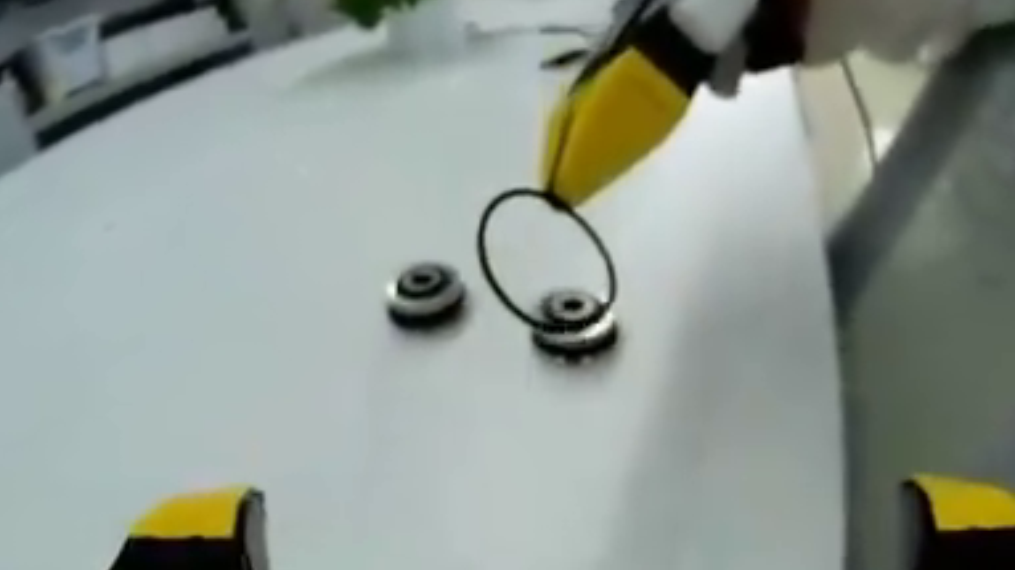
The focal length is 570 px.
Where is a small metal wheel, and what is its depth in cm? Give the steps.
Position in the image: (425, 298)
Edge pixels: (388, 296), (465, 296)
Size in the image = 465 - 388 = 77 px
Real size ≈ 4.0 cm
Depth = focal length · real size / size in the image = 570 · 4.0 / 77 = 29.6 cm
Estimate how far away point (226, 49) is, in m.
2.257
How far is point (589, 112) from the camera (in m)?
0.160
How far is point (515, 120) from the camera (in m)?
0.573
